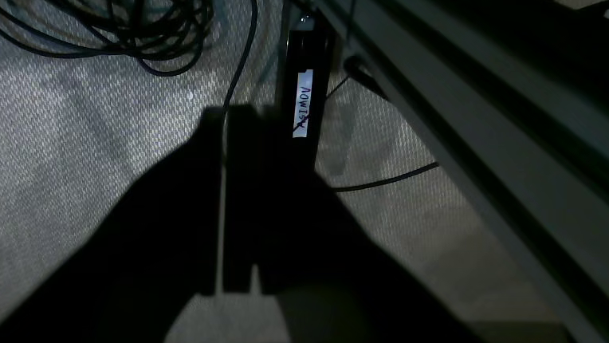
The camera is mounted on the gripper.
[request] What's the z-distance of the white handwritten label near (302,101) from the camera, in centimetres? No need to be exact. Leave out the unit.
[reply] 61
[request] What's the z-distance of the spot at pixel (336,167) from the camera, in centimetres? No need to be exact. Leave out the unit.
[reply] 77
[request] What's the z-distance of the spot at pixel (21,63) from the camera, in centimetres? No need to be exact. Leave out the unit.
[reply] 54
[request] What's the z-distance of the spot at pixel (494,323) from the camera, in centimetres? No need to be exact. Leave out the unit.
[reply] 115
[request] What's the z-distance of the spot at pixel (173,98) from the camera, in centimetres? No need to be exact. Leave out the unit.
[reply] 61
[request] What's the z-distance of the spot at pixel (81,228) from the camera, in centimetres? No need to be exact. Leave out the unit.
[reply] 72
